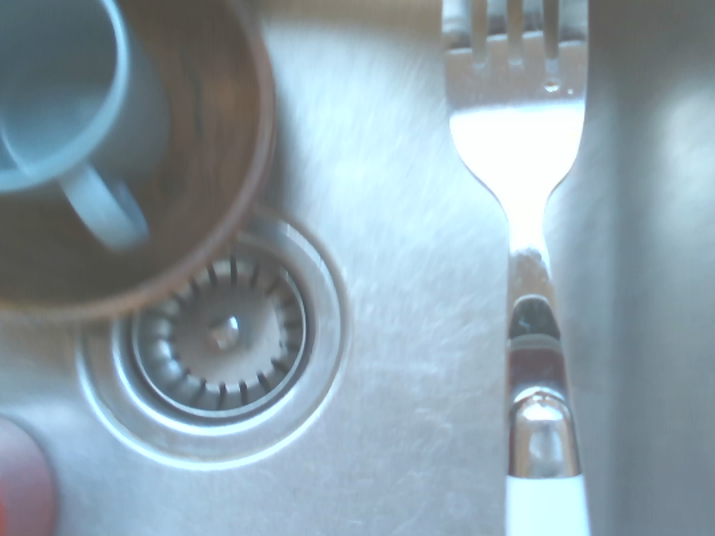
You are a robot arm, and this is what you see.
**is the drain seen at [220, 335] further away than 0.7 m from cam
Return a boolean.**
False

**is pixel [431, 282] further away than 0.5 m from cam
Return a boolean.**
False

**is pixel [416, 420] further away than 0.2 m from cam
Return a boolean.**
True

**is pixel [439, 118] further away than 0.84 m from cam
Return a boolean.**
False

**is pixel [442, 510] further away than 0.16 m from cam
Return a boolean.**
True

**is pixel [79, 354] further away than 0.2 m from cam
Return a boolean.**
True

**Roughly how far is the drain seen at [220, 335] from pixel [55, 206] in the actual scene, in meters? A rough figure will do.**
0.09 m.

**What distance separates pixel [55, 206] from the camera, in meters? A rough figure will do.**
0.35 m.

